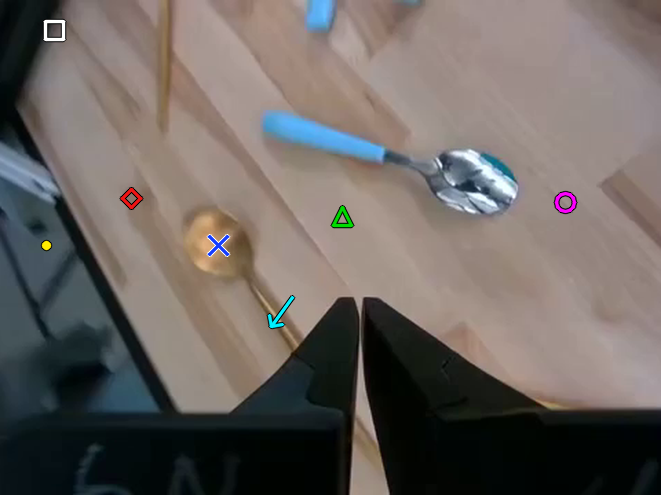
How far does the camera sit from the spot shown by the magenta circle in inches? Around 8.0 in.
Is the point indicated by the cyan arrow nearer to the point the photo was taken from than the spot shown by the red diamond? Yes.
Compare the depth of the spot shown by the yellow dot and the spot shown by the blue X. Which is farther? The spot shown by the yellow dot.
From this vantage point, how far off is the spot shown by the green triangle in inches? Around 10.4 in.
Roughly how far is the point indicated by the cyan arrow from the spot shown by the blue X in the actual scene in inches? Around 2.5 in.
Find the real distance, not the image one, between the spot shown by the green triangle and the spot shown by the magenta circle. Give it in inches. Around 4.6 in.
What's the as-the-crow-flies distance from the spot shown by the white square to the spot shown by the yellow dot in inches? Around 8.2 in.
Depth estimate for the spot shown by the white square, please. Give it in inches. Around 16.2 in.
